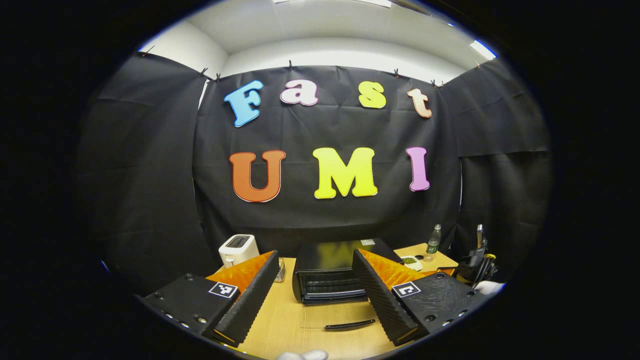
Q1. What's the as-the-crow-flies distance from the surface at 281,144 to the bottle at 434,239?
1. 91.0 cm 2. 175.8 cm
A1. 1

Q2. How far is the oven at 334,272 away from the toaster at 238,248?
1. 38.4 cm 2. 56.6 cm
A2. 1

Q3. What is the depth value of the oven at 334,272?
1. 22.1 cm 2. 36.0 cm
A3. 2

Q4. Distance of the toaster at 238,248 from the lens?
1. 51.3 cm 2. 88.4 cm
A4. 1

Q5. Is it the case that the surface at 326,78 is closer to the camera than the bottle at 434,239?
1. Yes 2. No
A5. 2

